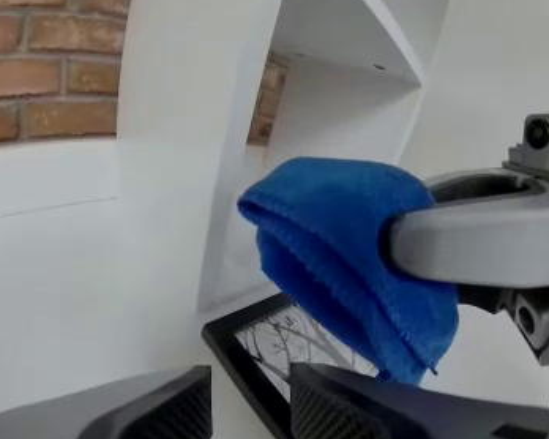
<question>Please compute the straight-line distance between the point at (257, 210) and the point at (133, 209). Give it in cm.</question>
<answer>Looks like 19.4 cm.</answer>
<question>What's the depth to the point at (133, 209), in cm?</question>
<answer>That's 23.1 cm.</answer>
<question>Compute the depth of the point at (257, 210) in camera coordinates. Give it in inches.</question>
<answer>Looks like 4.0 in.</answer>
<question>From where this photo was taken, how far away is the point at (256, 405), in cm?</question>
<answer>I'd say 11.5 cm.</answer>
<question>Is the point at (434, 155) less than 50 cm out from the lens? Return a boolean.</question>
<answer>True</answer>
